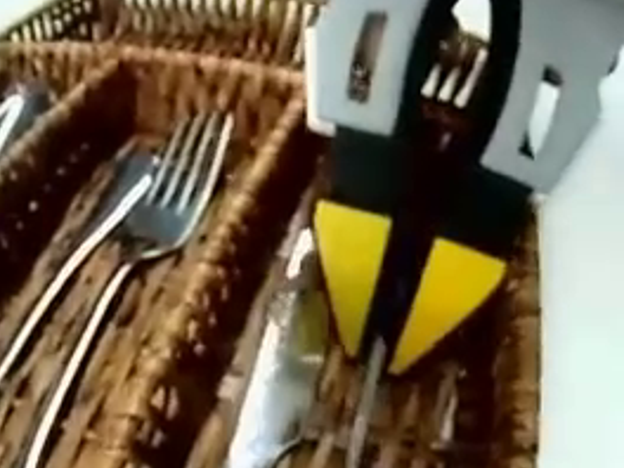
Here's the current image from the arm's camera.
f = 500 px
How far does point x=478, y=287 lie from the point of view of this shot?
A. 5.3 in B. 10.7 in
A. 5.3 in
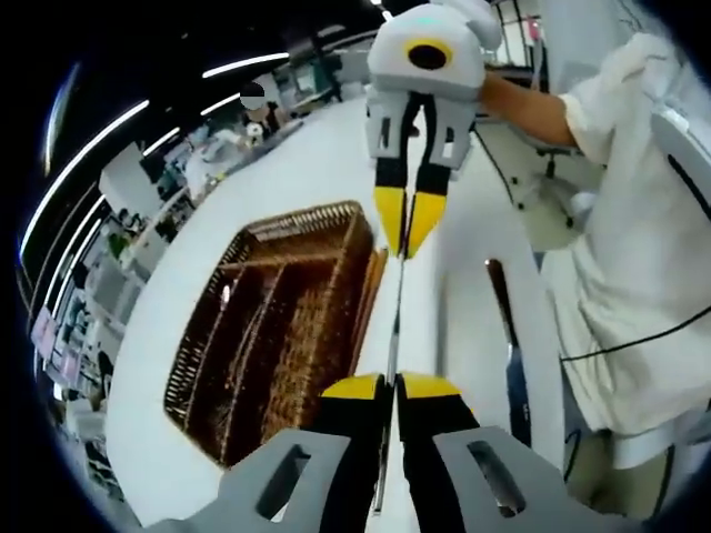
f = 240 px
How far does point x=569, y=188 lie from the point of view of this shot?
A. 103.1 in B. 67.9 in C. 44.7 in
C. 44.7 in
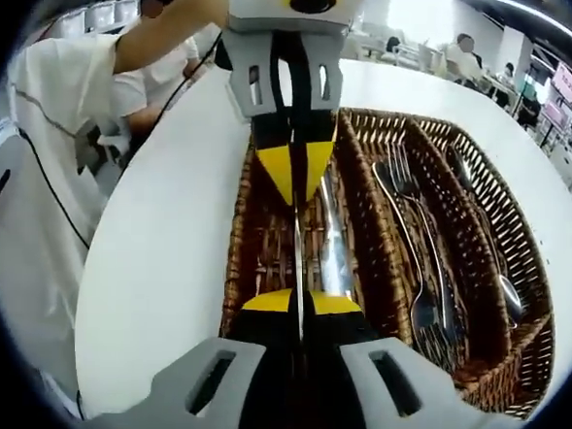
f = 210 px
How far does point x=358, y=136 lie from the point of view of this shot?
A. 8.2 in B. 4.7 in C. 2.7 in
A. 8.2 in
